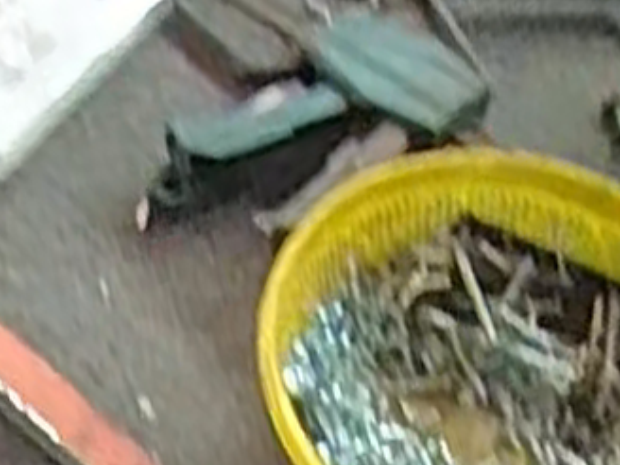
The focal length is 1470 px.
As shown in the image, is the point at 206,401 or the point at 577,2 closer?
the point at 206,401

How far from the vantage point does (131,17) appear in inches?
26.98

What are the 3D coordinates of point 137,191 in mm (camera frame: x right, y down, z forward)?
(-75, -18, 636)

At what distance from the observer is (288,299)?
553 millimetres

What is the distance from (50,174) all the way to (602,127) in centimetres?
25.7

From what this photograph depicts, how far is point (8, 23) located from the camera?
2.156ft

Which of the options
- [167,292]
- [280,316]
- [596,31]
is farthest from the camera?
[596,31]

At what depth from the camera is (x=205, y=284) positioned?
1.965ft

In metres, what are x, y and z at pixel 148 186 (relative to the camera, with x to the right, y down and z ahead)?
(-0.070, -0.020, 0.635)

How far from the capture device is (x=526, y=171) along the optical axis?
1.978ft

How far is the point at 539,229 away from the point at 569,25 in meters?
0.190

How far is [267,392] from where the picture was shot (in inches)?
21.19

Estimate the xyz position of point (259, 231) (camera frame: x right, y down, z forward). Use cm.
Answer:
(-2.1, 0.0, 60.6)

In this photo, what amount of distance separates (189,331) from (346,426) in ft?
0.252

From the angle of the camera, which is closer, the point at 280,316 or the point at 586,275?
the point at 280,316

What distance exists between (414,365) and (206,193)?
117 mm

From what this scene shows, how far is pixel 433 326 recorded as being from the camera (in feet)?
1.952

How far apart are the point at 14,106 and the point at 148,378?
0.152 meters

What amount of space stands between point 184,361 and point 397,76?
0.162 metres

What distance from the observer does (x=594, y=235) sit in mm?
609

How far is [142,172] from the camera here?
636 millimetres

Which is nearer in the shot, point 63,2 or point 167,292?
point 167,292

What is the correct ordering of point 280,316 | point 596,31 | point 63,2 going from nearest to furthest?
point 280,316, point 63,2, point 596,31
